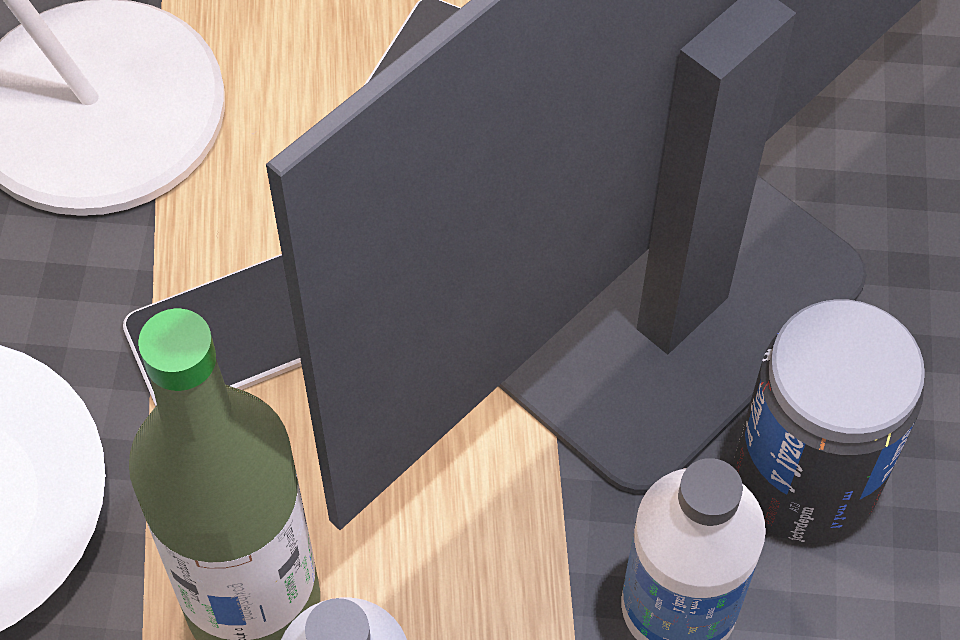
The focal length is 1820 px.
Prompt: If I'm looking through this camera, how far away is the jar near (829, 418) (inches)?
Response: 36 inches

Prompt: Checking: how far is the monitor near (545, 214) from my camera right now (inches)?
Response: 34 inches

Prompt: What is the distance between the camera and the bottle near (219, 491) (inches)?
Response: 32 inches

Prompt: does point (741, 232) sit further than 27 inches away from the lens
Yes or no?
Response: Yes

Prompt: How much is the distance from the monitor near (545, 214) to the jar near (829, 418) (inches)?
Response: 7 inches

